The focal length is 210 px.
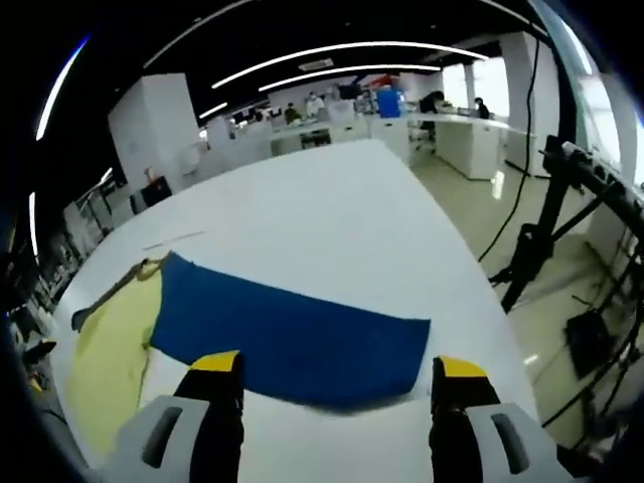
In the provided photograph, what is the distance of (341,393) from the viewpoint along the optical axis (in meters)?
0.131

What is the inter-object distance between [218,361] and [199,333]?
5.94 inches

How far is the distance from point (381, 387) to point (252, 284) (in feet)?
0.624

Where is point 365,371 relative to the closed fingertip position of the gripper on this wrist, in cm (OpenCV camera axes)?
(1.4, 3.0, 1.6)

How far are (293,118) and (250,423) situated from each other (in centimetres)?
574.4

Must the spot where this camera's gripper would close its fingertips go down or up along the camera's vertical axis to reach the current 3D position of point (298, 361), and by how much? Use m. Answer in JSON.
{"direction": "down", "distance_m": 0.030}

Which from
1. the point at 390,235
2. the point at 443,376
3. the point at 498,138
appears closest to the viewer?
the point at 443,376

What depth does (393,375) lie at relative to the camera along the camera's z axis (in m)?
0.136

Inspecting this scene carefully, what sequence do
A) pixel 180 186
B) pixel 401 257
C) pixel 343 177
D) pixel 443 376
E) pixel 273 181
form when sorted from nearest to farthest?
pixel 443 376 → pixel 401 257 → pixel 343 177 → pixel 273 181 → pixel 180 186

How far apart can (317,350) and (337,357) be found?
1.9cm

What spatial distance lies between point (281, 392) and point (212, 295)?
0.169m

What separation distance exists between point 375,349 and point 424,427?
76 mm

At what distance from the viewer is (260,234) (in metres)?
0.349

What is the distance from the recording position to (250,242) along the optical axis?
33.9 centimetres

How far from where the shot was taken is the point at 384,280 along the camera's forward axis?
221 millimetres

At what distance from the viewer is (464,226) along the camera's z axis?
4.894 ft

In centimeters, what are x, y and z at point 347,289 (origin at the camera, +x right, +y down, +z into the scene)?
(1.6, 3.3, 22.3)

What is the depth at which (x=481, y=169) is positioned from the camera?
1.976 meters

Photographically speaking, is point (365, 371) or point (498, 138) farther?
point (498, 138)

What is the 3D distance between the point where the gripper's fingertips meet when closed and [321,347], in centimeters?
5.0

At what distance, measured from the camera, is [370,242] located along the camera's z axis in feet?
0.898

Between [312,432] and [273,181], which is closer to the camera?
[312,432]

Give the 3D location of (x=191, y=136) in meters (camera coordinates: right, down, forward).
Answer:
(-2.318, -2.009, 2.542)

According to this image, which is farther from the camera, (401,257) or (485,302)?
(401,257)

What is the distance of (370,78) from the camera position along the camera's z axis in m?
3.798

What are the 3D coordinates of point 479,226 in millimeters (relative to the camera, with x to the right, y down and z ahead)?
(1215, -257, 1457)

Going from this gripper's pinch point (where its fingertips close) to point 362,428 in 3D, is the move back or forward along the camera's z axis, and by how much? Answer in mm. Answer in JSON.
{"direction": "back", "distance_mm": 24}
